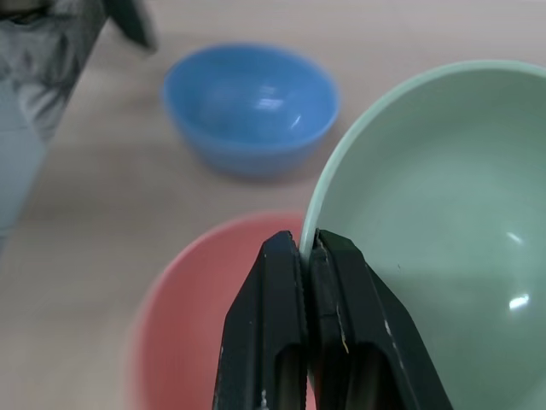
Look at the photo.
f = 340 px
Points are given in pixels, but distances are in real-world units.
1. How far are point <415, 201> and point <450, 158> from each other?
The estimated distance from point <450, 158> to point <415, 201> is 20 millimeters.
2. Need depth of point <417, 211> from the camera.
The range from the camera to point <417, 211> is 122 millimeters.
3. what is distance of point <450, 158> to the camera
Relative to the camera, point <450, 158> sits at a depth of 120 millimeters.
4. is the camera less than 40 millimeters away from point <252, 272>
no
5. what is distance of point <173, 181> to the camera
The distance from the camera to point <173, 181> comes out to 263 millimeters.
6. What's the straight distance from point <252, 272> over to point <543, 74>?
distance from point <252, 272> to point <543, 74> is roughly 96 millimeters
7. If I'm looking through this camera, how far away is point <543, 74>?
The range from the camera to point <543, 74> is 92 millimeters.
